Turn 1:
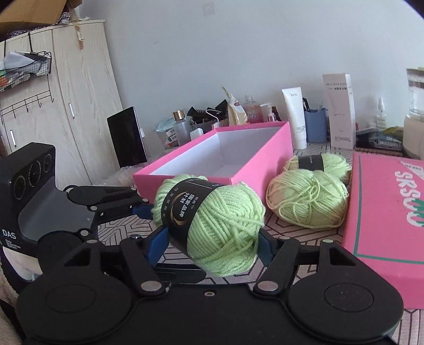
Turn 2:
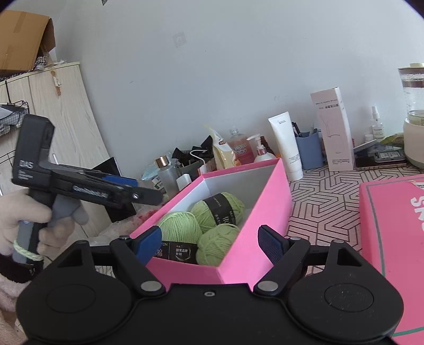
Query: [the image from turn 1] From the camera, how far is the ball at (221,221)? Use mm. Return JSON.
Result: {"estimate_mm": 112}
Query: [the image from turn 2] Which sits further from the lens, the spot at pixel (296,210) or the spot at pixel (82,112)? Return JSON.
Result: {"estimate": "spot at pixel (82,112)"}
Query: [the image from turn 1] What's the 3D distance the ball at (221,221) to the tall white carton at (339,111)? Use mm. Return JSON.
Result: {"estimate_mm": 509}
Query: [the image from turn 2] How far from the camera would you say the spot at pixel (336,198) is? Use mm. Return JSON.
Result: {"estimate_mm": 348}
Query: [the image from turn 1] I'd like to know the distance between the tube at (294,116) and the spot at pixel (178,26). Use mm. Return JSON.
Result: {"estimate_mm": 649}
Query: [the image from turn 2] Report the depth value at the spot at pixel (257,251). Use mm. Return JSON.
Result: {"estimate_mm": 220}
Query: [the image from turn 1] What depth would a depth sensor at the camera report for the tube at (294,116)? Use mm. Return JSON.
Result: {"estimate_mm": 497}
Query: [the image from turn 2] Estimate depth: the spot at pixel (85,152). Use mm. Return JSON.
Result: {"estimate_mm": 972}
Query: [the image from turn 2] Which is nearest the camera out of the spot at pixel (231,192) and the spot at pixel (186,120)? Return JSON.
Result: {"estimate": "spot at pixel (231,192)"}
